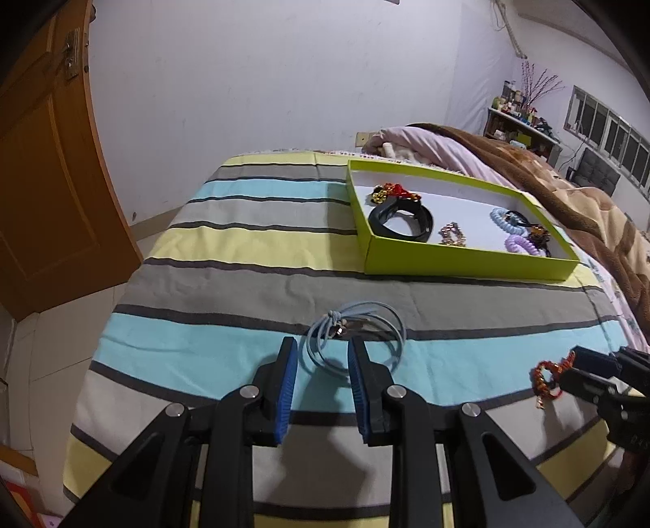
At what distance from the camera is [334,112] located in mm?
1075

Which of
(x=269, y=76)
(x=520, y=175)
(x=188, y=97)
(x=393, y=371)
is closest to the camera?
(x=393, y=371)

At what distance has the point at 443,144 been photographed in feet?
1.674

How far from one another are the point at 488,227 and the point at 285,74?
1094 millimetres

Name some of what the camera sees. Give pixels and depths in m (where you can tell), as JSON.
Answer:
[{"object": "black band", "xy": [400, 219]}, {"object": "light blue cord bracelet", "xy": [356, 333]}, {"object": "lime green box", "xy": [467, 266], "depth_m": 0.174}, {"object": "wooden door", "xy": [49, 183]}, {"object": "striped bedspread", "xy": [244, 244], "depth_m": 0.196}]

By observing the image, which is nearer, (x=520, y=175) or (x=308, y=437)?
(x=308, y=437)

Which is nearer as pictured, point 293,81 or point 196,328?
point 196,328

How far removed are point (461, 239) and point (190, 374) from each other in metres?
0.248

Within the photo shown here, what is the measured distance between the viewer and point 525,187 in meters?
0.479

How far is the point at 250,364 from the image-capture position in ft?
0.422

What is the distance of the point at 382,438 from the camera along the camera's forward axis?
0.065 metres

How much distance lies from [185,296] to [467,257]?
0.679ft

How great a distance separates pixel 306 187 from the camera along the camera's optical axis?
10.64 inches

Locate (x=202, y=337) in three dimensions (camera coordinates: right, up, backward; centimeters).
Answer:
(-7.2, -3.5, -13.6)

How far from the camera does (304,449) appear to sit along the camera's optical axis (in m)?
0.100

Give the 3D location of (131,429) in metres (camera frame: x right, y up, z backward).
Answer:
(-0.106, -0.084, -0.089)

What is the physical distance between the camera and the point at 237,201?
242mm

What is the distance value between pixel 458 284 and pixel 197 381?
196 mm
